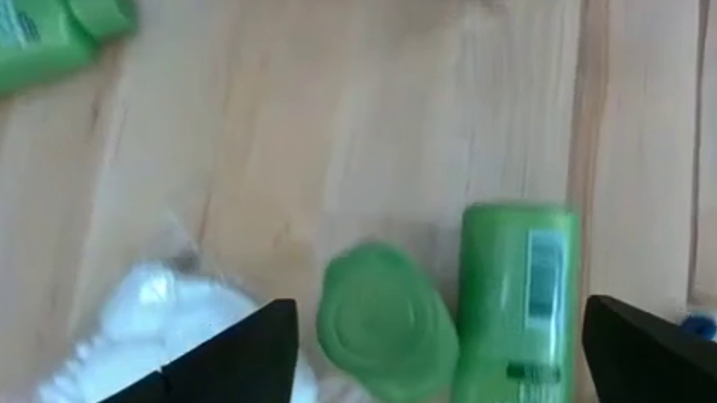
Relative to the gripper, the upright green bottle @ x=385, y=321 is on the left.
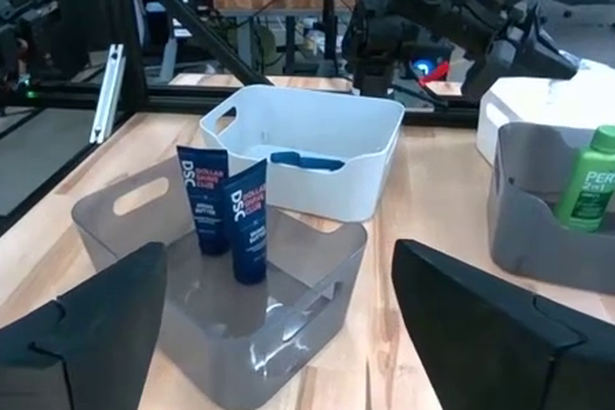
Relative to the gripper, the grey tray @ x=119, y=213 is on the left.
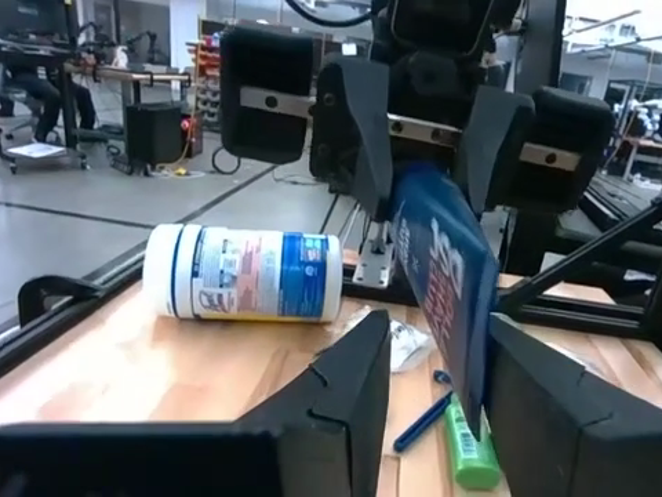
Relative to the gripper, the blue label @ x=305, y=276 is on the left.
